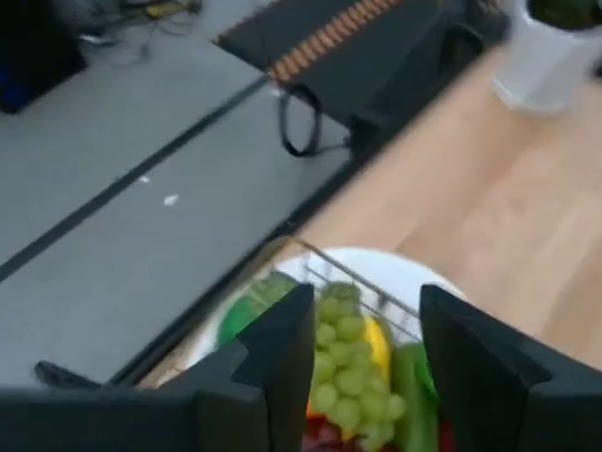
> From where the camera is, is the spot at pixel x=44, y=203 the more distant one compared to the spot at pixel x=184, y=35? Return a boolean.
False
> From where the camera is, is the spot at pixel x=354, y=172 the more distant one compared to the spot at pixel x=351, y=71? Return a boolean.
False
> How much distance separates the camera from the spot at pixel x=280, y=52, in meters?
2.10 meters.
> Less than 0.8 meters from the camera: is that where the spot at pixel x=410, y=33 is? Return a boolean.
False
> Measure the straight-line distance from the spot at pixel x=351, y=71 to the spot at pixel x=354, y=172. [meters]
1.55 meters.
> What distance separates the spot at pixel x=266, y=116 from the camera, in meters?
1.88 meters.
> Say how far the spot at pixel x=410, y=33 is from the spot at pixel x=280, y=52. [meters]
0.67 meters.
